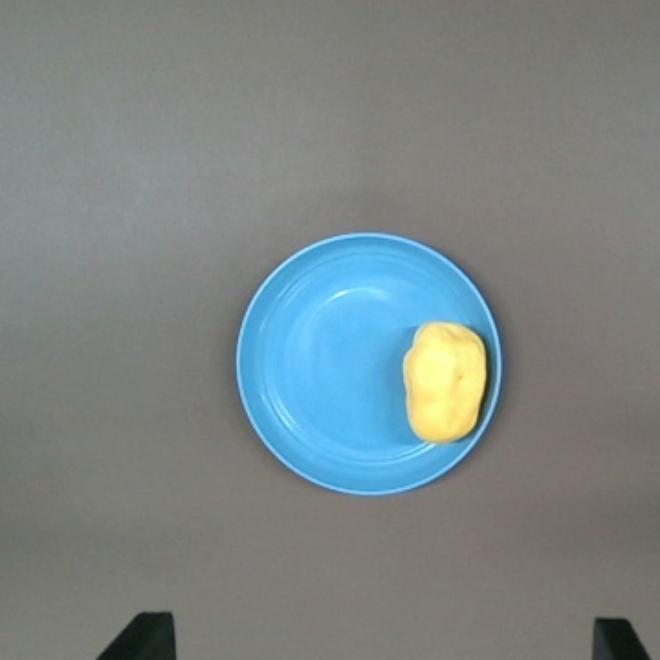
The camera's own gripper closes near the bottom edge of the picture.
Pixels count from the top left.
### Please tell me the depth of the plate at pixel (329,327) as seen from the camera. [millimeters] Roughly is fine. Answer in JSON.
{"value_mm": 549}

### Teleop check: in the wrist view, should I jog up or down to line up with the plate, and how far? [millimeters] Roughly is fine. Answer in JSON. Count up as positive.
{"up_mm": 51}

### What lateral offset do the fingertips have to make up to be aligned with the plate? [millimeters] Roughly is fine. Answer in JSON. Use signs: + is left.
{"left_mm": 69}

